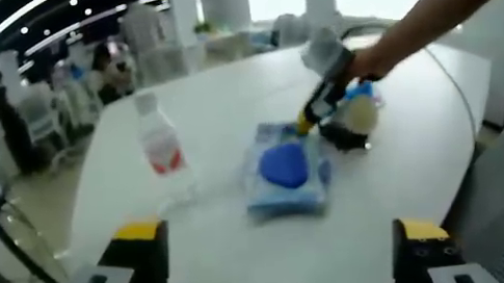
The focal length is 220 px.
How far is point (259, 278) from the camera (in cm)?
20.1
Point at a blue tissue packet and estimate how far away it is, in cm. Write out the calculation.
Position in the image: (275, 154)
Opposite edges: (245, 170), (329, 167)
Size in pixels = sqrt((329 - 245)**2 + (170 - 167)**2) = 84 px
Physical size ~ 13.6 cm
Depth = focal length * physical size / size in pixels = 220 * 13.6 / 84 = 35.6 cm
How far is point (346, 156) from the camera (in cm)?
37.1
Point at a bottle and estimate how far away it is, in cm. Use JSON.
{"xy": [158, 136], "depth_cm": 25.7}
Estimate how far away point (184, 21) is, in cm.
473.3
